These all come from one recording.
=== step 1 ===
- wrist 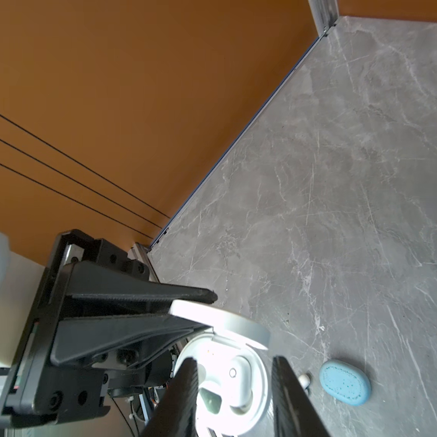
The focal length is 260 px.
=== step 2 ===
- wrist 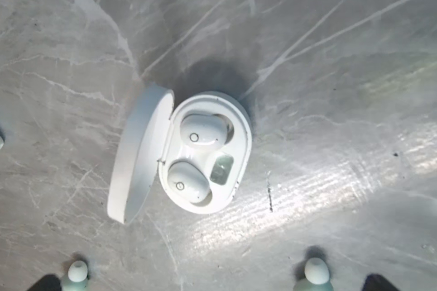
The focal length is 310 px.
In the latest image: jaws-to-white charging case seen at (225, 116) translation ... 0.008 meters to the right, then 0.027 meters up, then 0.059 meters forward
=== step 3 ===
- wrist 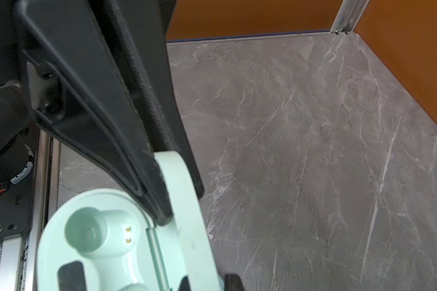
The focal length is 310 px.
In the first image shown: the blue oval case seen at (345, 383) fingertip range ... 0.289 meters
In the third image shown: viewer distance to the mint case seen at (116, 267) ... 0.096 meters
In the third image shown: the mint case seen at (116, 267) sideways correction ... 0.029 meters to the left
